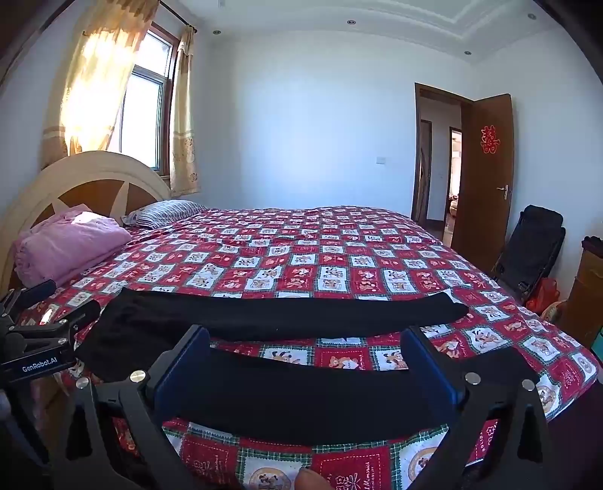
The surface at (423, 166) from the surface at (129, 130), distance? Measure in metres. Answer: 4.341 metres
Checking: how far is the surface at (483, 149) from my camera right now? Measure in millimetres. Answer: 1843 millimetres
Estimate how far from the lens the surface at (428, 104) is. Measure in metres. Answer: 3.104 metres
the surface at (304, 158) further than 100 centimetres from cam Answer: yes
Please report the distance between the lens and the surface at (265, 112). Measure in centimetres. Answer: 216.4 centimetres
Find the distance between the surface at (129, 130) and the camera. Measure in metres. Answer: 1.240 metres
